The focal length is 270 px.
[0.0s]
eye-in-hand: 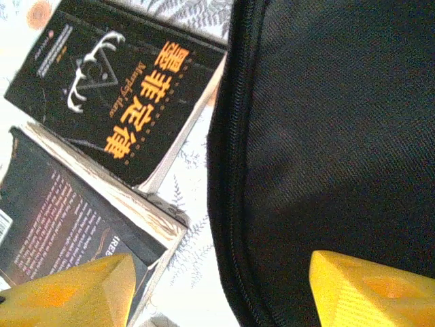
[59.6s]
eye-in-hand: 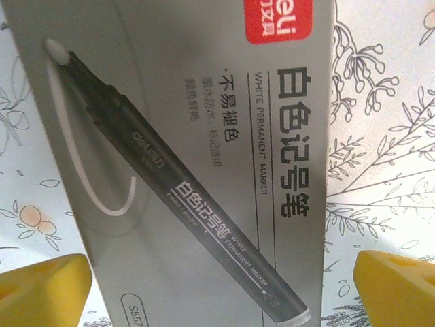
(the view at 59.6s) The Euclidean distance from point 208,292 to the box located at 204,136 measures 2 in.
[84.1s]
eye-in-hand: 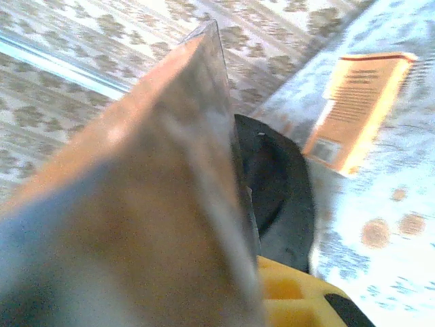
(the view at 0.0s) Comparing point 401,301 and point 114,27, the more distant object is point 114,27.
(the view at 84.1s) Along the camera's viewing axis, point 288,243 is 13 in out.
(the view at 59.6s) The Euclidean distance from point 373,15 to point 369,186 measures 3 in.
